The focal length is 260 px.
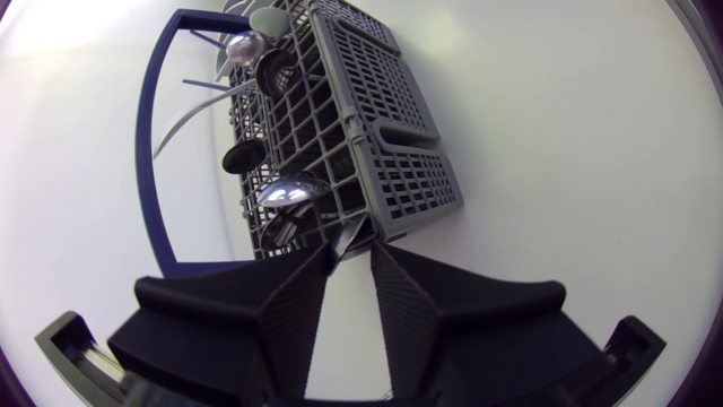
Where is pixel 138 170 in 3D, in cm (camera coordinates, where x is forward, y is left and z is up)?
(9.9, 11.1, 0.7)

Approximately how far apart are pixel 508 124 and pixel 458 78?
61 millimetres

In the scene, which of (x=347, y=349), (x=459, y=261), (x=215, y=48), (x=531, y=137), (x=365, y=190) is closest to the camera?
(x=365, y=190)

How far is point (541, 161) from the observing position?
0.153 metres

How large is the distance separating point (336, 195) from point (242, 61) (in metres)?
0.104

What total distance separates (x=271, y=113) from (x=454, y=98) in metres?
0.151

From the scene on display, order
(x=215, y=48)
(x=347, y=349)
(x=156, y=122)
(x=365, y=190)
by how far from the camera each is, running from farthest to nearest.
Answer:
(x=215, y=48) > (x=156, y=122) > (x=347, y=349) > (x=365, y=190)

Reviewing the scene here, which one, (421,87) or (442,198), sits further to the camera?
(421,87)

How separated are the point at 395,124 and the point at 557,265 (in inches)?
6.48

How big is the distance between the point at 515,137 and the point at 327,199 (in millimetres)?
150

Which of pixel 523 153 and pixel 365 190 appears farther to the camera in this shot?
pixel 523 153

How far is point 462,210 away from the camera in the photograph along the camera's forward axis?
20.1 cm

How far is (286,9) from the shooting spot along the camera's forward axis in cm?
16.8

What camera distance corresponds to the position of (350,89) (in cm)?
13.9

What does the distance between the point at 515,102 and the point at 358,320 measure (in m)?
0.293

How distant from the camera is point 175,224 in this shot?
53.1 cm

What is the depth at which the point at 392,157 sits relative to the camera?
0.141 metres

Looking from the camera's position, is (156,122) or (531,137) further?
(156,122)

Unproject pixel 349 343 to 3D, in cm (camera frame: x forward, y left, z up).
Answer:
(30.4, 0.2, -21.8)

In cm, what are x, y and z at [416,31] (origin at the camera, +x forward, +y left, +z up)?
(21.9, -6.6, 15.5)

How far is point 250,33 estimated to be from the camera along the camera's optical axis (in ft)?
0.456

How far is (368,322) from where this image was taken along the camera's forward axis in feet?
0.914

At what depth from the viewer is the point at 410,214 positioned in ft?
0.447
